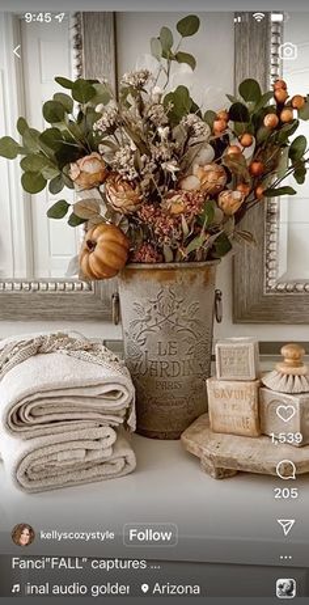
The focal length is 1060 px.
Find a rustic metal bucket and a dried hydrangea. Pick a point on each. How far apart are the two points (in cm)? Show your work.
Rustic metal bucket: pixel (168, 342), depth ≈ 175.9 cm
Dried hydrangea: pixel (161, 224), depth ≈ 168.8 cm
Gap across the image ≈ 19.1 cm
Depth gap = 175.9 - 168.8 = 7.1 cm
Distance = √(gap across the image² + depth gap²) = √(19.1² + 7.1²) = 20.4 cm
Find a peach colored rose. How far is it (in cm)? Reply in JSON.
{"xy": [122, 194], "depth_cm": 167.8}
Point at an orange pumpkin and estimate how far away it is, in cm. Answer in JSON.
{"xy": [104, 252], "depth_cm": 169.8}
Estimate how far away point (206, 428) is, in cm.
173.5
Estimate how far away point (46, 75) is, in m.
1.761
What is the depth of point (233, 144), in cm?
176.1
